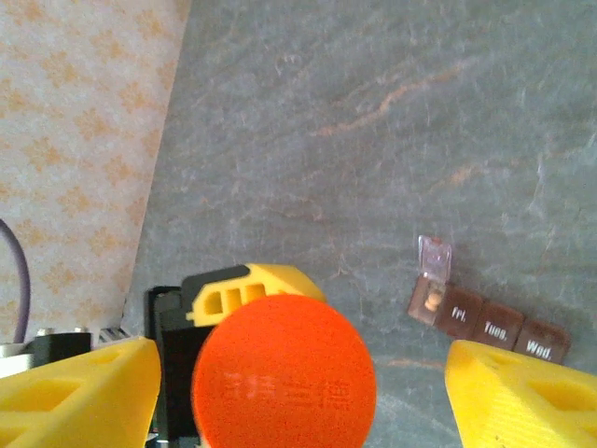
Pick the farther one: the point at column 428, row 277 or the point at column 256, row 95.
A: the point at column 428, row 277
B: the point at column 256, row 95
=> B: the point at column 256, row 95
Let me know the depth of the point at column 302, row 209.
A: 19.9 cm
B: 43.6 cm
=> B: 43.6 cm
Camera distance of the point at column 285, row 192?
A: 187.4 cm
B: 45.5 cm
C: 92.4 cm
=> B: 45.5 cm
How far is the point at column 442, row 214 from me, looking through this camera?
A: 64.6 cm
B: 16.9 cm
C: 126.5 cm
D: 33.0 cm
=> D: 33.0 cm
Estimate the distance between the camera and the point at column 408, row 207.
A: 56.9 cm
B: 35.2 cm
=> B: 35.2 cm
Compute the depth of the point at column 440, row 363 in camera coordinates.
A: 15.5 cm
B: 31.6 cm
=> B: 31.6 cm
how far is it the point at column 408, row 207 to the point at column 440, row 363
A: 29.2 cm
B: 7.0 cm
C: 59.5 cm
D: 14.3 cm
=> D: 14.3 cm
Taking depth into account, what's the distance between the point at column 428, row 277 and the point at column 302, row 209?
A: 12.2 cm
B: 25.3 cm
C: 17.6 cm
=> C: 17.6 cm
